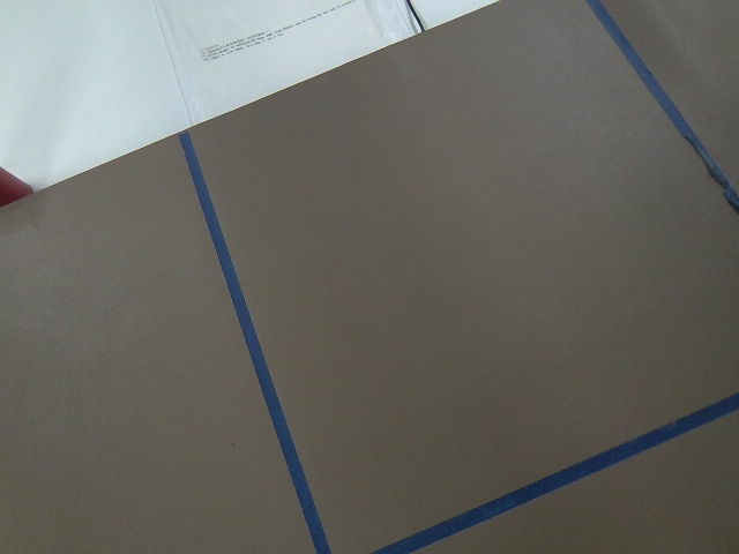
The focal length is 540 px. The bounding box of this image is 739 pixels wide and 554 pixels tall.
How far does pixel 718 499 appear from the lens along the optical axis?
1.212ft

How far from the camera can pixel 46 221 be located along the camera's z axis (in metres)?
0.494

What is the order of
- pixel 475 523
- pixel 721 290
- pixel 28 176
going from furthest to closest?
pixel 28 176 > pixel 721 290 > pixel 475 523

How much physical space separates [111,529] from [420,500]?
236 millimetres

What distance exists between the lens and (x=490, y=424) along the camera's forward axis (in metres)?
0.401

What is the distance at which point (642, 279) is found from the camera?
420mm

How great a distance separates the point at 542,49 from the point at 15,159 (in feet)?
1.992

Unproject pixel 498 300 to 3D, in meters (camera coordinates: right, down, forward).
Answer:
(0.102, 0.016, 0.427)

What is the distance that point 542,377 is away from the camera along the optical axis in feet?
1.333

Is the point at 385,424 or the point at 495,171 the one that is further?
the point at 495,171

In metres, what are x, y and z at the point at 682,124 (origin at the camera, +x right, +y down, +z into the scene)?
(0.266, -0.133, 0.455)

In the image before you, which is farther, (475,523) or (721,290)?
(721,290)

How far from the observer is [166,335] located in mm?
449

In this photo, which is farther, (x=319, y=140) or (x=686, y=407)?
(x=319, y=140)

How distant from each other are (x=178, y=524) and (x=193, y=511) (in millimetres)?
14

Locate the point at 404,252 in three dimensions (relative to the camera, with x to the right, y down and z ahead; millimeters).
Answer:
(29, -23, 448)

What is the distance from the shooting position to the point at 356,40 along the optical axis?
633mm

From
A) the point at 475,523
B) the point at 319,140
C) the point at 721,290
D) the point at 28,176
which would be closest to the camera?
the point at 475,523

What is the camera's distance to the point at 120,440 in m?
0.427

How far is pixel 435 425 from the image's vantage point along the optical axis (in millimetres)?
405

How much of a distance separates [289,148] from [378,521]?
322 mm

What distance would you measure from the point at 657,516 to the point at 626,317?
0.463ft

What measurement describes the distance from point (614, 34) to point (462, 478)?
0.412m
